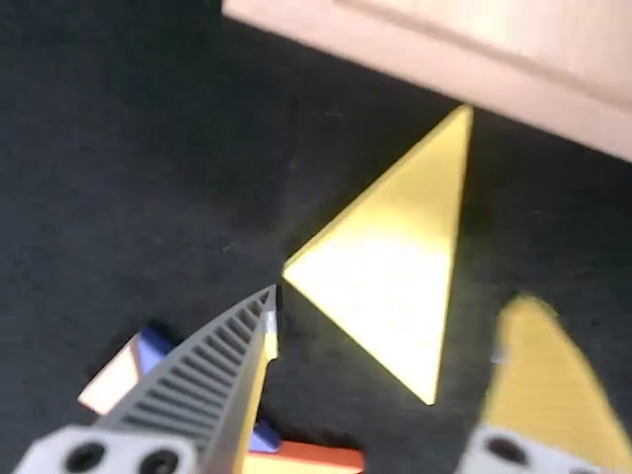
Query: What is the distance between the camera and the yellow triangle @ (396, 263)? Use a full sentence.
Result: The image puts the yellow triangle @ (396, 263) at a depth of 12.8 cm.
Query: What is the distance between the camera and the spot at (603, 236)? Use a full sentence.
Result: The image puts the spot at (603, 236) at a depth of 12.6 cm.
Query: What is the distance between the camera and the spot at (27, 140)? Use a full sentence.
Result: The image puts the spot at (27, 140) at a depth of 13.3 cm.
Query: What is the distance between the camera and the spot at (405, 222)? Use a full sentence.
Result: The image puts the spot at (405, 222) at a depth of 12.3 cm.
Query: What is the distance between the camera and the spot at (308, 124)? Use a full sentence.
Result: The image puts the spot at (308, 124) at a depth of 12.2 cm.
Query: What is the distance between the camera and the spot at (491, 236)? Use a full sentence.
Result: The image puts the spot at (491, 236) at a depth of 12.9 cm.
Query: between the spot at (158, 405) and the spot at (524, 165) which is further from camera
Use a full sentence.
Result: Between the spot at (524, 165) and the spot at (158, 405), the one that lies farther from the camera is the spot at (524, 165).
